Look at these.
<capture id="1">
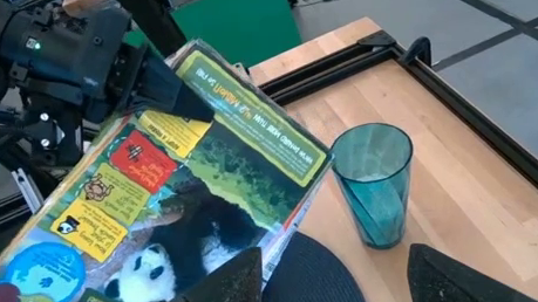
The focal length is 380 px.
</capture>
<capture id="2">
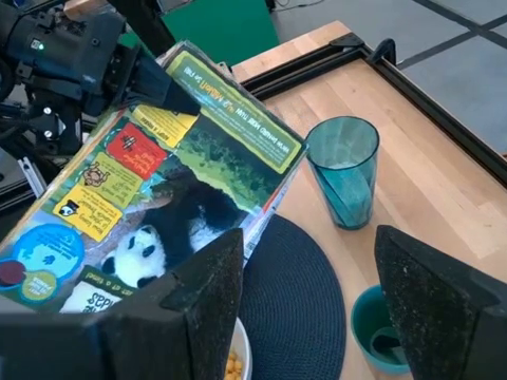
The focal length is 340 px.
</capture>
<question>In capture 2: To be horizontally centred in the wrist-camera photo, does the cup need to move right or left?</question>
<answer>left</answer>
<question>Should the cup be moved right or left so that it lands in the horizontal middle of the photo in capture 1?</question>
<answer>left</answer>
